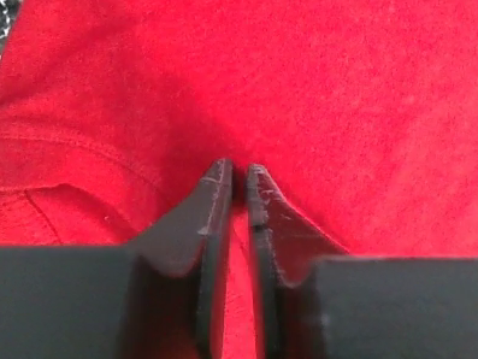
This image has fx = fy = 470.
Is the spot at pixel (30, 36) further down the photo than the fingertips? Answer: No.
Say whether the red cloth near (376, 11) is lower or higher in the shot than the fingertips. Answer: Higher.
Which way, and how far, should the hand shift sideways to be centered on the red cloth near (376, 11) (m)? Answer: Right: 0.060 m.
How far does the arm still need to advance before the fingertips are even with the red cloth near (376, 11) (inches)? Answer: 3.6 in.
